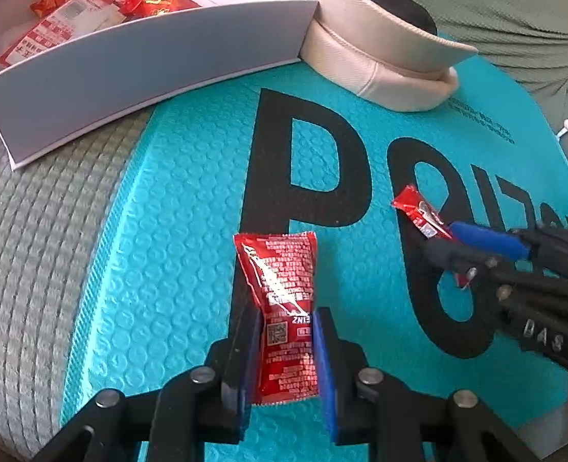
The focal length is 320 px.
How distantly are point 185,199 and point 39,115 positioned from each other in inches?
3.57

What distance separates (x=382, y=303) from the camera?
15.2 cm

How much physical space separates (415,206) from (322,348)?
0.12 metres

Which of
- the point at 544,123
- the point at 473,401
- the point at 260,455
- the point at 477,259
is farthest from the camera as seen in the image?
the point at 544,123

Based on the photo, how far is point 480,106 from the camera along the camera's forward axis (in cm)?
34.2

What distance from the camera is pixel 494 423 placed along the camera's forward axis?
0.05 metres

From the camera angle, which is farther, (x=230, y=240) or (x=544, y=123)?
(x=544, y=123)

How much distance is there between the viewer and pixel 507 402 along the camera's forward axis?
142mm

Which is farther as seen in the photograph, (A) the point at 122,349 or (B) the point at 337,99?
(B) the point at 337,99

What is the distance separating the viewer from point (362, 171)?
0.640ft

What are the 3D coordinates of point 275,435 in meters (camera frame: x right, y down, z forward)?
(-0.003, 0.079, 0.104)

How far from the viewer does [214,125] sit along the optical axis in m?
0.17

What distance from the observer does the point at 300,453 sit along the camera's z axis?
102 millimetres

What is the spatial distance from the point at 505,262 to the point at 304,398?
113 mm

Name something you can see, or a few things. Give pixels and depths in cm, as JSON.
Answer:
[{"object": "beige cap", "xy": [379, 56], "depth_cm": 19.5}, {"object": "mailer", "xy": [175, 209], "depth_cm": 14.1}, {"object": "red ketchup packet", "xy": [285, 311], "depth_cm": 12.3}, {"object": "open white box", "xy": [144, 56], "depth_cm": 13.6}]

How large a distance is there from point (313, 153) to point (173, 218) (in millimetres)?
95

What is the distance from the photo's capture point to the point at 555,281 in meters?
0.10

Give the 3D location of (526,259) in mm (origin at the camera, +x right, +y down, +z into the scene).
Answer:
(158, 18, 160)
